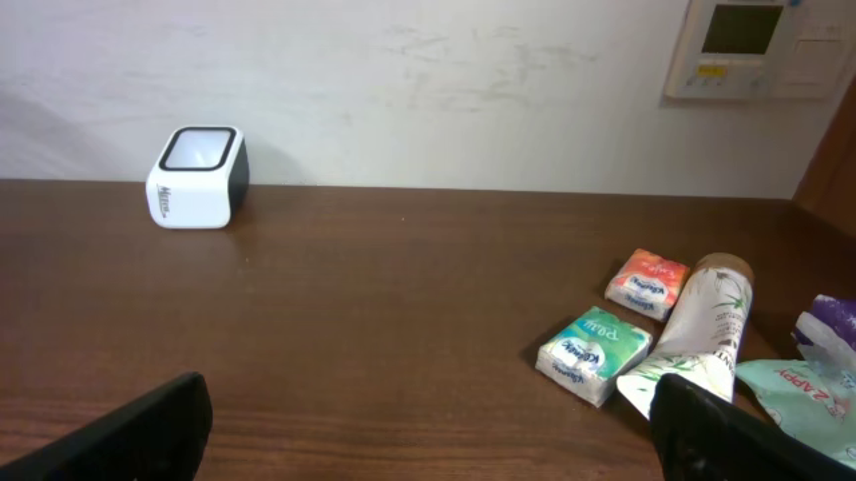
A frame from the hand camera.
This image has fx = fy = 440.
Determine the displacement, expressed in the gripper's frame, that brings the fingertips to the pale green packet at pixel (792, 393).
The gripper should go 0.241 m to the right, 0.139 m down and 0.145 m forward.
